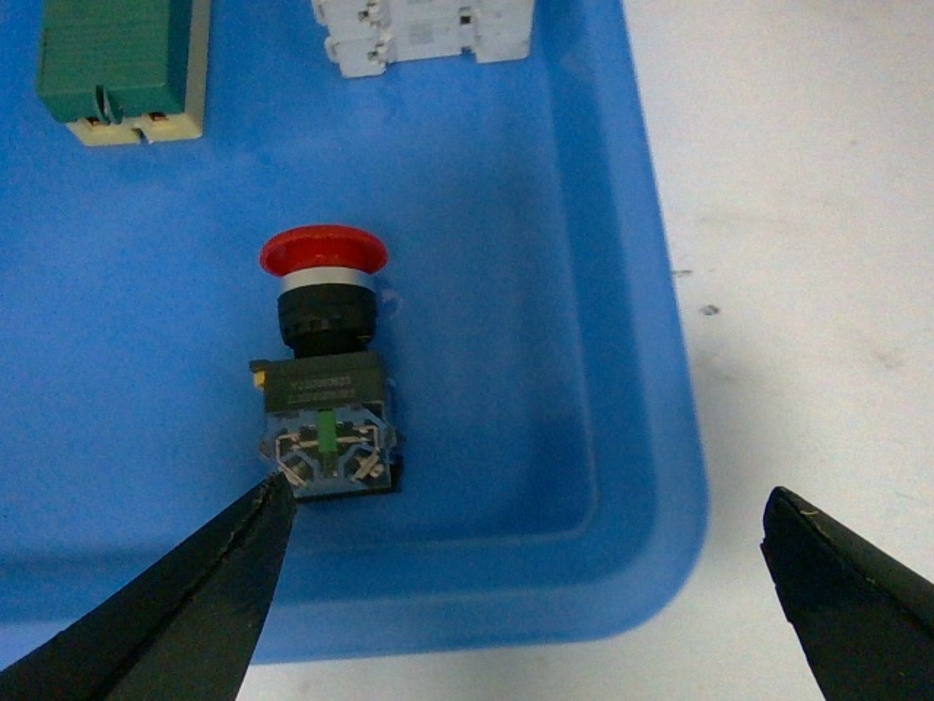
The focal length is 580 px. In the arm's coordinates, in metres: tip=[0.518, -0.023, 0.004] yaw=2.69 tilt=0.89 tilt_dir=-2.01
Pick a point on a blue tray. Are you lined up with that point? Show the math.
Blue tray: at (584, 292)
Where the gripper would land if lowered straight down: (495, 521)
Error right in the image ≈ 0.029 m
Error up in the image ≈ 0.072 m
Image right, in the arm's axes = (cos(yaw), sin(yaw)) = (cos(2.69), sin(2.69)) = (-0.900, 0.436)
Image up, in the arm's axes = (-sin(yaw), cos(yaw)) = (-0.436, -0.900)
Move = error right × image right + error up × image up = 0.029 × (-0.900, 0.436) + 0.072 × (-0.436, -0.900) = (-0.057, -0.052) m
Target = tip + move = (0.518, -0.023) + (-0.057, -0.052) = (0.461, -0.075) m
Length of the move = √((-0.057)² + (-0.052)²) = 0.077 m
Lined up (within 0.02 m)? 0.077 ≥ 0.02, so no
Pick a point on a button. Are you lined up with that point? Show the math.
Button: at (324, 367)
Where the gripper would land if lowered straight down: (495, 521)
Error right in the image ≈ -0.047 m
Error up in the image ≈ 0.036 m
Image right, in the arm's axes = (cos(yaw), sin(yaw)) = (cos(2.69), sin(2.69)) = (-0.900, 0.436)
Image up, in the arm's axes = (-sin(yaw), cos(yaw)) = (-0.436, -0.900)
Move = error right × image right + error up × image up = -0.047 × (-0.900, 0.436) + 0.036 × (-0.436, -0.900) = (0.027, -0.053) m
Target = tip + move = (0.518, -0.023) + (0.027, -0.053) = (0.545, -0.076) m
Length of the move = √(0.027² + (-0.053)²) = 0.059 m
Lined up (within 0.02 m)? 0.059 ≥ 0.02, so no
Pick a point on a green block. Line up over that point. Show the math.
Green block: at (121, 66)
Where the gripper would land if lowered straight down: (495, 521)
Error right in the image ≈ -0.122 m
Error up in the image ≈ 0.137 m
Image right, in the arm's axes = (cos(yaw), sin(yaw)) = (cos(2.69), sin(2.69)) = (-0.900, 0.436)
Image up, in the arm's axes = (-sin(yaw), cos(yaw)) = (-0.436, -0.900)
Move = error right × image right + error up × image up = -0.122 × (-0.900, 0.436) + 0.137 × (-0.436, -0.900) = (0.050, -0.176) m
Target = tip + move = (0.518, -0.023) + (0.050, -0.176) = (0.568, -0.199) m
Length of the move = √(0.050² + (-0.176)²) = 0.183 m
Lined up already (within 0.02 m)? 0.183 ≥ 0.02, so no
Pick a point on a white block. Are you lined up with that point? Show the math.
White block: at (425, 27)
Where the gripper would land if lowered straight down: (495, 521)
Error right in the image ≈ -0.025 m
Error up in the image ≈ 0.166 m
Image right, in the arm's axes = (cos(yaw), sin(yaw)) = (cos(2.69), sin(2.69)) = (-0.900, 0.436)
Image up, in the arm's axes = (-sin(yaw), cos(yaw)) = (-0.436, -0.900)
Move = error right × image right + error up × image up = -0.025 × (-0.900, 0.436) + 0.166 × (-0.436, -0.900) = (-0.050, -0.160) m
Target = tip + move = (0.518, -0.023) + (-0.050, -0.160) = (0.468, -0.183) m
Length of the move = √((-0.050)² + (-0.160)²) = 0.168 m
Lined up (within 0.02 m)? 0.168 ≥ 0.02, so no
